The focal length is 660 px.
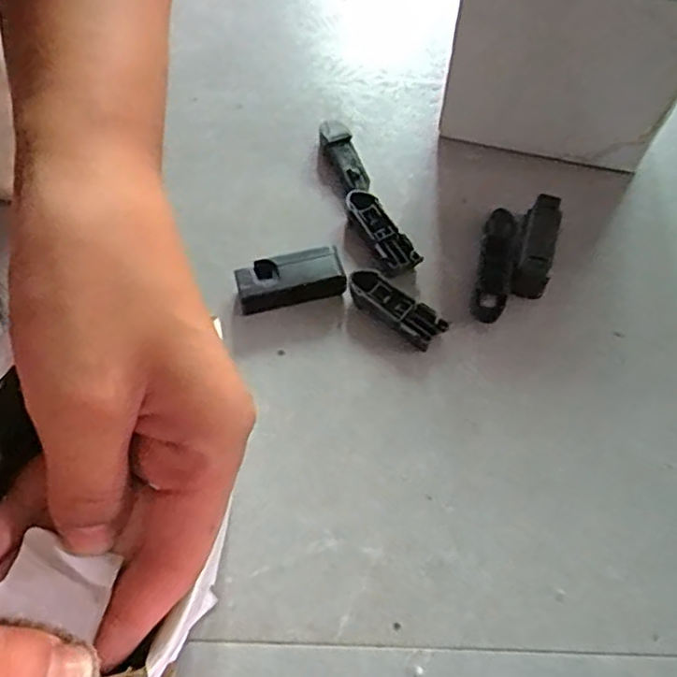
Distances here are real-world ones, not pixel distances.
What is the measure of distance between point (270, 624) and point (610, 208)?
0.306m

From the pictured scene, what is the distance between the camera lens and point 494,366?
0.348 meters

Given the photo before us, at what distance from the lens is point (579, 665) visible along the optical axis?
28.0 centimetres

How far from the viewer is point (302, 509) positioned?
0.310m

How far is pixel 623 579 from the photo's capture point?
29.9 centimetres

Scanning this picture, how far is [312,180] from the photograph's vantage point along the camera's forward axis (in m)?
0.403

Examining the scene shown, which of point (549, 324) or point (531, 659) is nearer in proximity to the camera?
point (531, 659)

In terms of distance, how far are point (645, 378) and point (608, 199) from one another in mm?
121

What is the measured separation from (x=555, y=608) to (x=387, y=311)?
161 millimetres

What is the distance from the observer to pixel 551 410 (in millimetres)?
338

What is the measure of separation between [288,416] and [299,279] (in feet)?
0.246

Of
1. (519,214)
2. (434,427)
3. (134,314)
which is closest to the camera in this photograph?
(134,314)

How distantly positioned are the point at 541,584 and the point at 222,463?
18.4 centimetres

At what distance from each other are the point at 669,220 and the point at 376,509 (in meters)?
0.261

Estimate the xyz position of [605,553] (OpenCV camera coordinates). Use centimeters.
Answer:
(12.4, 10.0, 30.6)

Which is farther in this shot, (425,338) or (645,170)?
(645,170)

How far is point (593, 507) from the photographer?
31.7 centimetres

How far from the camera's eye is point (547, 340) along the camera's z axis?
1.176 ft

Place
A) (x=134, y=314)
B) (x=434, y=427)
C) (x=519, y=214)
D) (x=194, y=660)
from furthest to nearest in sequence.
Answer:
(x=519, y=214)
(x=434, y=427)
(x=194, y=660)
(x=134, y=314)

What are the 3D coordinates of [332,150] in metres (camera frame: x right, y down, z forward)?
(-0.004, -0.115, 0.399)

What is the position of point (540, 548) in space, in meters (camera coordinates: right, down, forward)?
(0.095, 0.098, 0.307)

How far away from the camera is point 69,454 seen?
17.2 cm

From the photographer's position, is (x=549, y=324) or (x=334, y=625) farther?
(x=549, y=324)
